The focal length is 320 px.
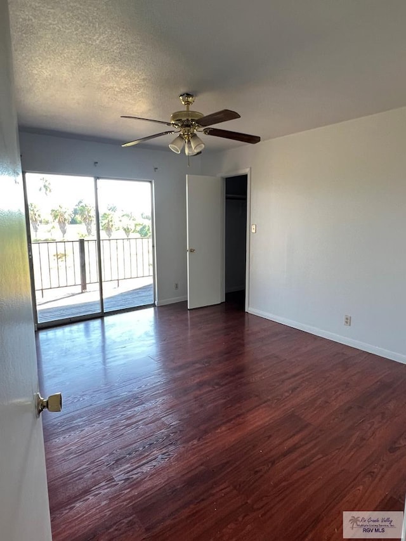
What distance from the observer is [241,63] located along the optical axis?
2162 millimetres

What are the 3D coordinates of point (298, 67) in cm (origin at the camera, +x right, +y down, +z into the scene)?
(66, -140, 222)

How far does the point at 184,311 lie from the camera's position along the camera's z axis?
5.03 meters

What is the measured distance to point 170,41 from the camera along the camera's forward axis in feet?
6.21

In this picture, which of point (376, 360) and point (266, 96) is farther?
point (376, 360)

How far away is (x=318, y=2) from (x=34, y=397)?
2.09m

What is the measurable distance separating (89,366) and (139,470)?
1544 millimetres

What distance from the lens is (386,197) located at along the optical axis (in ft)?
10.5

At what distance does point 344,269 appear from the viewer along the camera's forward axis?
11.8 ft

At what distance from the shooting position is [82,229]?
4.69 meters

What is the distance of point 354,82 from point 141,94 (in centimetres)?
168

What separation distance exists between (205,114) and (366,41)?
1625 mm

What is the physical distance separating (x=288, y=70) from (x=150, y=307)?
12.9 feet

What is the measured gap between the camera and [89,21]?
1.69m

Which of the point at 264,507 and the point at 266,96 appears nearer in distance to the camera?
the point at 264,507

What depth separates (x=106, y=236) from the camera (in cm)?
543

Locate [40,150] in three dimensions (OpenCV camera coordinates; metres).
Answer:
(-2.05, -1.51, 4.04)

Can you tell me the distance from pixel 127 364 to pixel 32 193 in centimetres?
257

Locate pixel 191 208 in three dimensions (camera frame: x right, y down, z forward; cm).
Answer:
(-17, -94, 488)

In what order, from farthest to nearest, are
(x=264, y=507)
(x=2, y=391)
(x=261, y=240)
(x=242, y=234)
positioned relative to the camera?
(x=242, y=234) > (x=261, y=240) > (x=264, y=507) > (x=2, y=391)

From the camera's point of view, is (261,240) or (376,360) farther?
(261,240)

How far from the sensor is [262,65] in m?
2.18

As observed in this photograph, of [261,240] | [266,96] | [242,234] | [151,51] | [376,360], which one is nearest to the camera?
[151,51]
